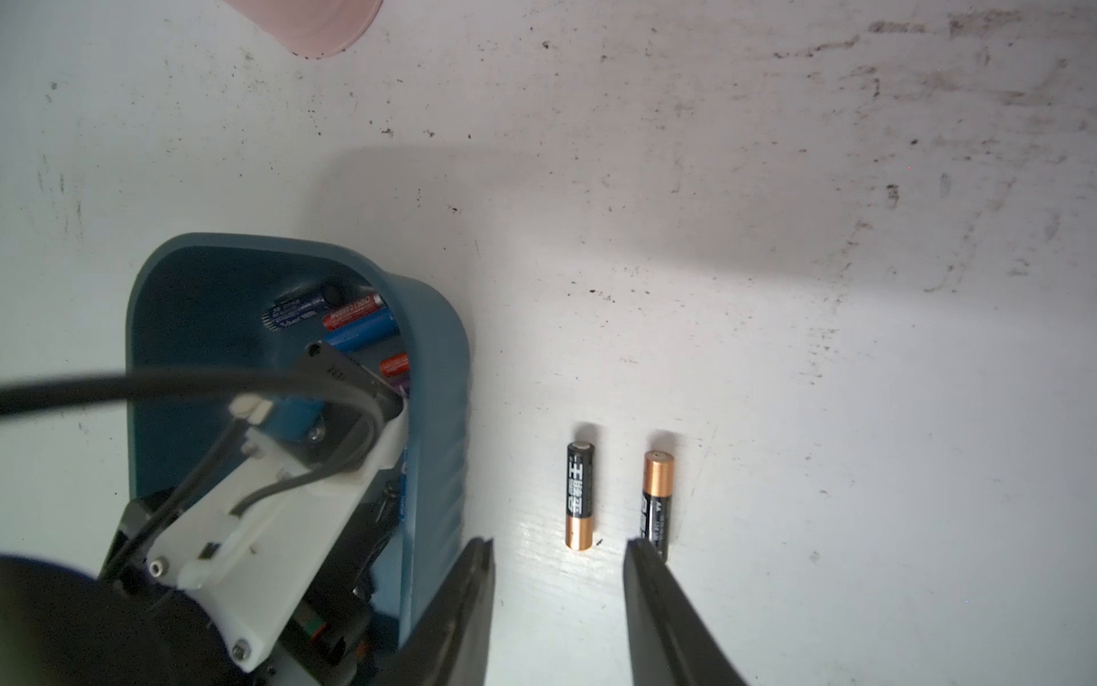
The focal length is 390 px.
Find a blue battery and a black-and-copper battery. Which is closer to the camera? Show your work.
Blue battery: at (375, 327), depth ≈ 20.9 cm
Black-and-copper battery: at (580, 451), depth ≈ 18.7 cm
Compare the depths: 18.7 < 20.9
Closer: black-and-copper battery
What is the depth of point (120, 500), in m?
0.30
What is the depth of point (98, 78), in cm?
26.3
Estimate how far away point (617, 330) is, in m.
0.19
